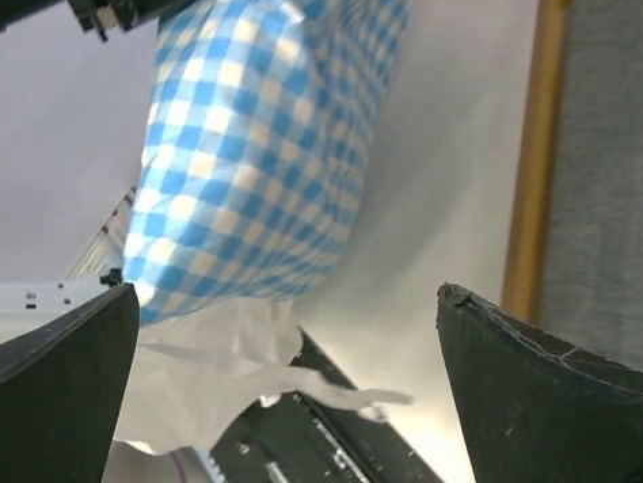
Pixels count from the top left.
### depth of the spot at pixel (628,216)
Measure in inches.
13.8 inches

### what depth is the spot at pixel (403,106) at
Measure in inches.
22.5 inches

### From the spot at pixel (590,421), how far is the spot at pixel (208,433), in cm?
23.3 centimeters

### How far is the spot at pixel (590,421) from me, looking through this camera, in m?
0.076 meters

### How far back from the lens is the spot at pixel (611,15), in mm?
394 millimeters

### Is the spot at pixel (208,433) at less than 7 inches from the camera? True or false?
false

